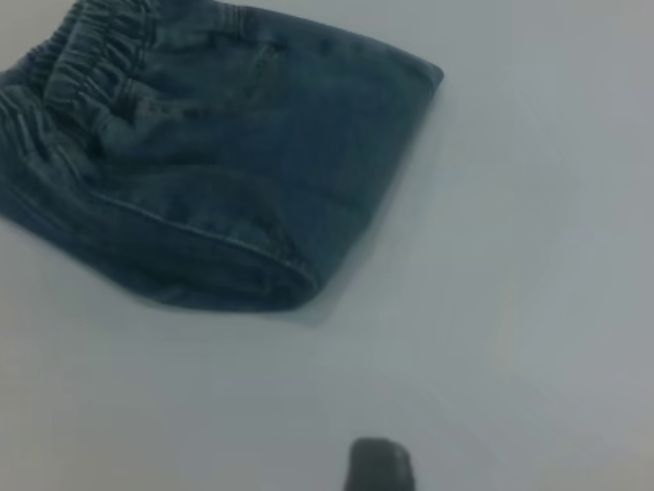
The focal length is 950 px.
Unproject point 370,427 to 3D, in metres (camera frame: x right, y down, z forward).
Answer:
(0.023, 0.095, 0.496)

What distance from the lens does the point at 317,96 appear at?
0.62 m

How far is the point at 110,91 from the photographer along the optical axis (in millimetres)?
604

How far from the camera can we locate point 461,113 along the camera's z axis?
2.115 ft

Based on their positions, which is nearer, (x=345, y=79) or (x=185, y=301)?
(x=185, y=301)

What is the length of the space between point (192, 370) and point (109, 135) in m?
0.17

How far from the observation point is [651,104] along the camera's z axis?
0.65 metres

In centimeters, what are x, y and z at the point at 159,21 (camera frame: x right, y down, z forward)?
(-11.4, -15.3, 64.9)

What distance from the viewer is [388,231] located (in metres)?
0.58

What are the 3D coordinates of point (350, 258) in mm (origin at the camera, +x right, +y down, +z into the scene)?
(14, 7, 564)

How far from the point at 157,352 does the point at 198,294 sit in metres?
0.04

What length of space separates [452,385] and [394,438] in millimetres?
45

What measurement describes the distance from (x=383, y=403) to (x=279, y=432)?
57 mm

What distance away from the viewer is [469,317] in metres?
0.54

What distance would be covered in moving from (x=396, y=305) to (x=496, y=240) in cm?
7.8

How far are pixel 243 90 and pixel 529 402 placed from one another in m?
0.27

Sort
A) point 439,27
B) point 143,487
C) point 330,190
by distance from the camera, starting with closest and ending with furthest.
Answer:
1. point 143,487
2. point 330,190
3. point 439,27

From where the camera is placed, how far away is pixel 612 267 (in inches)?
22.16

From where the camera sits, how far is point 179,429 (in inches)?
19.41

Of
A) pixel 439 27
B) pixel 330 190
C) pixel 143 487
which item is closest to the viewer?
pixel 143 487

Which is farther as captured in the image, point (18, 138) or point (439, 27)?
point (439, 27)

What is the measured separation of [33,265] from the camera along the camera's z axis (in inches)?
21.72
